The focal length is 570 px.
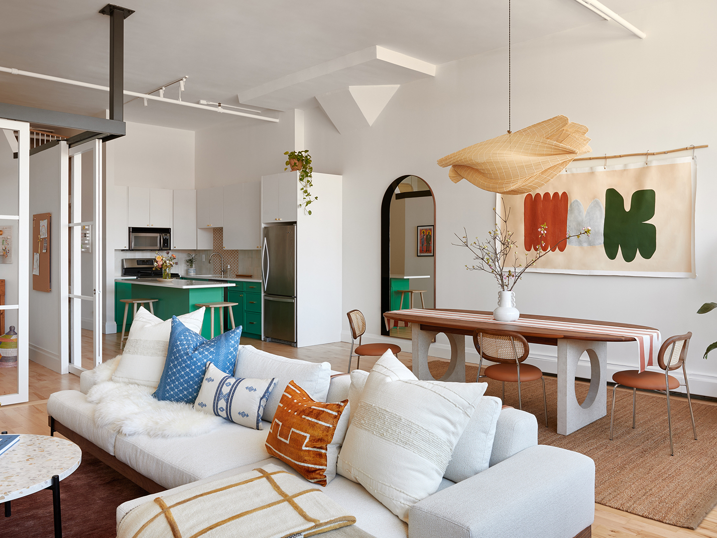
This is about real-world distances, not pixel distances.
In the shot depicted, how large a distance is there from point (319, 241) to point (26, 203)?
12.0 feet

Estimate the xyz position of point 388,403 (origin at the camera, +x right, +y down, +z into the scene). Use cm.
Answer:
(11, 49, 209)

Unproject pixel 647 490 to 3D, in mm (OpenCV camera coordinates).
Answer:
(1552, 1193, 3048)

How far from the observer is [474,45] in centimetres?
585

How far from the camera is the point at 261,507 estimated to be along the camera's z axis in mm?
1836

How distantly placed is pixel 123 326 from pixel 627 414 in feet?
20.8

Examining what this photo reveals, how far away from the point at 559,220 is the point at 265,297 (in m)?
4.14

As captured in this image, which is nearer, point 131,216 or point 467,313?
point 467,313

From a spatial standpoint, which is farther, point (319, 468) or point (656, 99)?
point (656, 99)

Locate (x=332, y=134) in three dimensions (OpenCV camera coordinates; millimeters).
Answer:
(-359, -1854, 7818)

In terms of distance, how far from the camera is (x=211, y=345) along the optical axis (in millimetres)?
3173

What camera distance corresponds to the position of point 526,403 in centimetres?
471

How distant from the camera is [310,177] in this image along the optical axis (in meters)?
7.42

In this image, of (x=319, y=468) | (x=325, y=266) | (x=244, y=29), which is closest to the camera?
(x=319, y=468)

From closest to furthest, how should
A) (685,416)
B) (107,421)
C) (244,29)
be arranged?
(107,421) → (685,416) → (244,29)

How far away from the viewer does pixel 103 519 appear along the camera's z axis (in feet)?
8.91

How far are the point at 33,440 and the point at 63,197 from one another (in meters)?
3.74

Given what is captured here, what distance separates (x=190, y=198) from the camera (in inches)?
380

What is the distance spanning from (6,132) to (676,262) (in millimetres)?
6952

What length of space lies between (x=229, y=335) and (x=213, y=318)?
3925mm

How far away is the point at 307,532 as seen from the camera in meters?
1.71

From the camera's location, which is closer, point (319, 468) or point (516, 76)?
point (319, 468)

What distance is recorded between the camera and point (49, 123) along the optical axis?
4.63 meters
